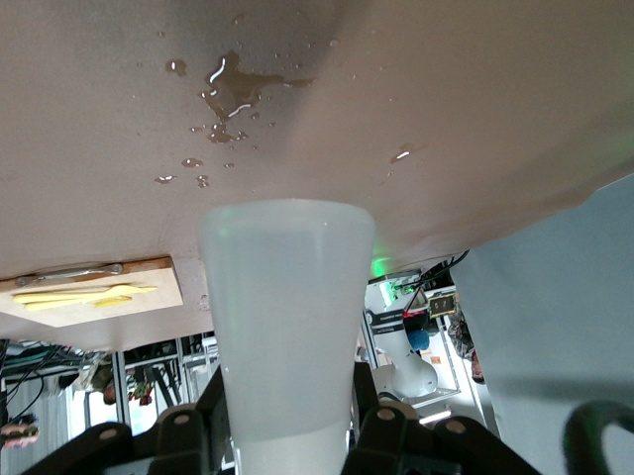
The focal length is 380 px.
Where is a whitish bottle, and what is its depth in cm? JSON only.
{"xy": [286, 297], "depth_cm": 12.7}
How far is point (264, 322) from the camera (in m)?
0.128
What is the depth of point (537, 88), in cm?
31.6
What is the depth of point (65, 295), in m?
0.513
